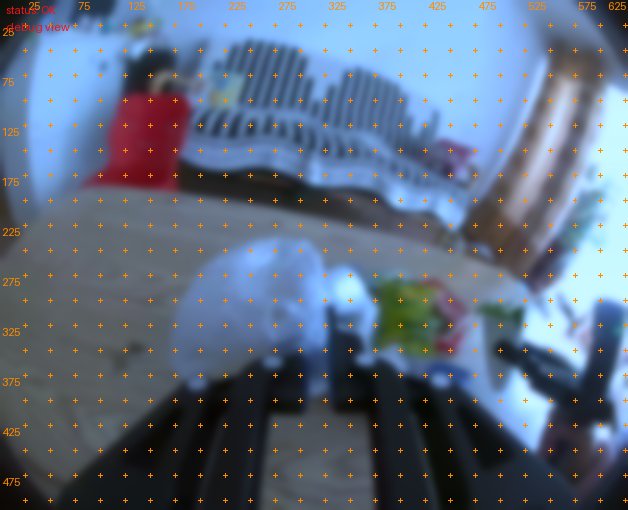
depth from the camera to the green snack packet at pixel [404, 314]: 22 cm
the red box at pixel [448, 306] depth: 30 cm
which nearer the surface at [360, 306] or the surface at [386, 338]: the surface at [360, 306]
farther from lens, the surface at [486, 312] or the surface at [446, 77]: the surface at [446, 77]
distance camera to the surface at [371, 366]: 7 cm
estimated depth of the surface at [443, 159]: 116 cm
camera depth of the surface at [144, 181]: 63 cm
